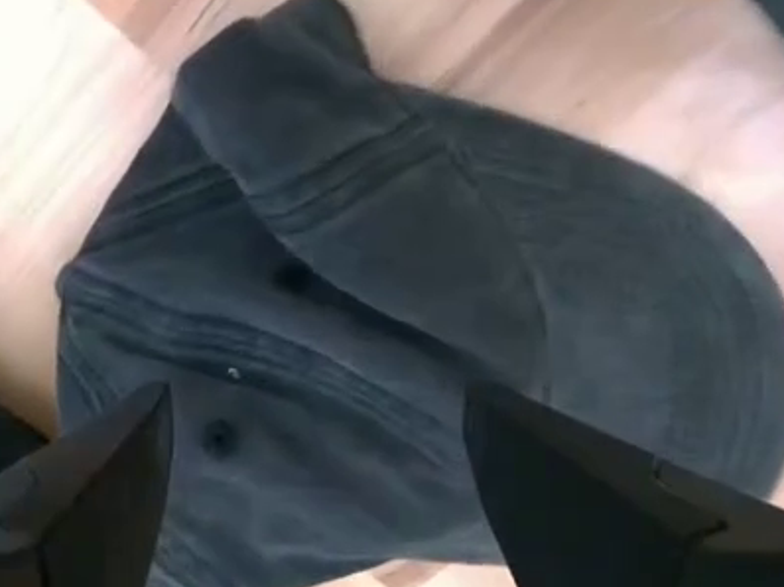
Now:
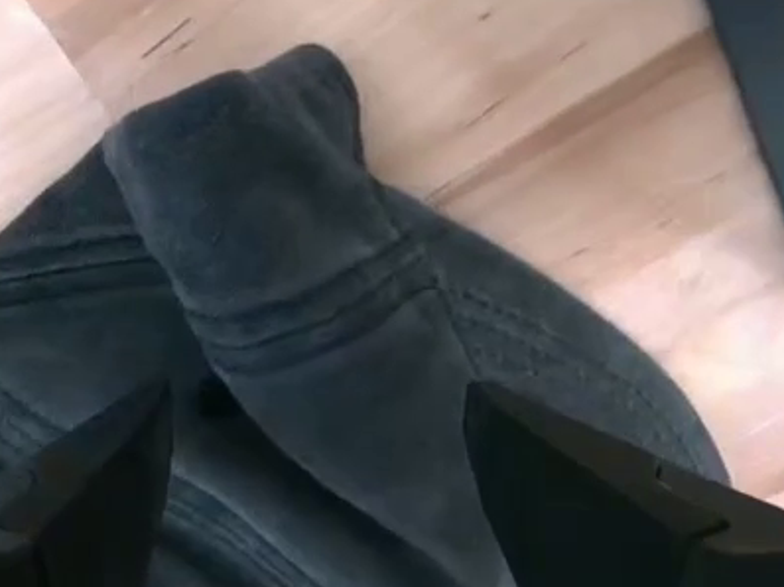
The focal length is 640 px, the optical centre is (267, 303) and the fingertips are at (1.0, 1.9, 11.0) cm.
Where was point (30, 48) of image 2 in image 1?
[109, 46]
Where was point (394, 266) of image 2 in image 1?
[405, 140]
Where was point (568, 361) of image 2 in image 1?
[586, 196]
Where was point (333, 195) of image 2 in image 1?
[345, 95]
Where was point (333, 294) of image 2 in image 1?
[349, 163]
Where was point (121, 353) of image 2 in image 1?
[217, 252]
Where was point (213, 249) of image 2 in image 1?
[255, 146]
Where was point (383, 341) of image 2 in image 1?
[401, 192]
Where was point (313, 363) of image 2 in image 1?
[345, 215]
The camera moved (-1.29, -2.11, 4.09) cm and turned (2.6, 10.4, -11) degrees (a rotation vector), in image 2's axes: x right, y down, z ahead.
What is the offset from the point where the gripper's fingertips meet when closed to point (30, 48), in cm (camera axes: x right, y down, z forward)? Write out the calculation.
Same point in image 1: (109, 46)
Lens distortion: small, but there's too little parallax to triangulate reliably
Estimated depth: about 12.5 cm
Right of the camera = (x - centre x) * depth / focal length = (30 - 267) * 12.5 / 640 = -4.6 cm
Down from the camera = (y - centre y) * depth / focal length = (48 - 303) * 12.5 / 640 = -5.0 cm
From the fingertips = (right, down, depth) - fingertips = (-4.6, -5.0, 12.5) - (1.0, 1.9, 11.0) = (-5.6, -6.9, 1.5) cm
Between the fingers? no
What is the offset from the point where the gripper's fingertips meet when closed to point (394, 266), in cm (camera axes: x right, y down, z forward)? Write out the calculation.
Same point in image 1: (405, 140)
Lens distortion: small
Without the rotation = (405, 140) rotated by (-2.6, -10.4, 11) degrees = (311, 192)
Parallax in x = 311 - 394 = -83 px
Pixels from centre = 311 - 267 = 44 px
Depth = (focal length * move right - pixels from centre * move ahead) / parallax = (640 * (-1.29) - 44 * 4.09) / (-83) = (-825.6 - 179.96) / (-83) = -1005.56 / (-83) = 12.1 cm
Right of the camera = (x - centre x) * depth / focal length = (394 - 267) * 12.1 / 640 = 2.4 cm
Down from the camera = (y - centre y) * depth / focal length = (266 - 303) * 12.1 / 640 = -0.7 cm
From the fingertips = (right, down, depth) - fingertips = (2.4, -0.7, 12.1) - (1.0, 1.9, 11.0) = (1.4, -2.6, 1.1) cm
Between the fingers? no
